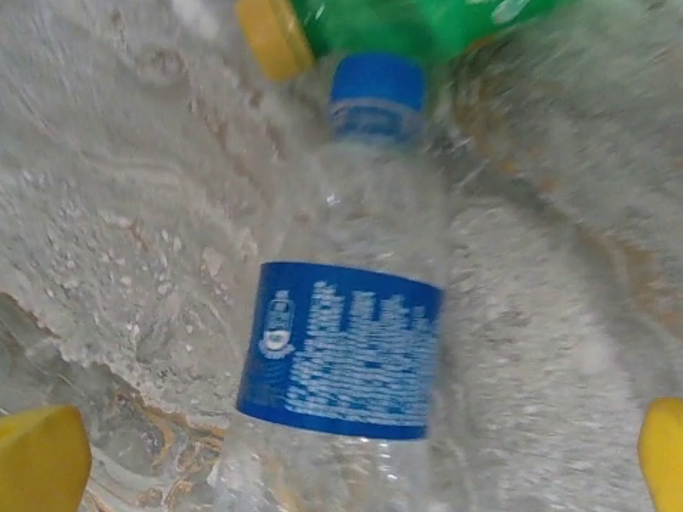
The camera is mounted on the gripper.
to line up with the yellow cap seen at (x=276, y=30), should the gripper go left or right?
Left
For the blue cap seen at (x=379, y=82) to end up at the yellow cap seen at (x=276, y=30), does it shift right or left?
Left
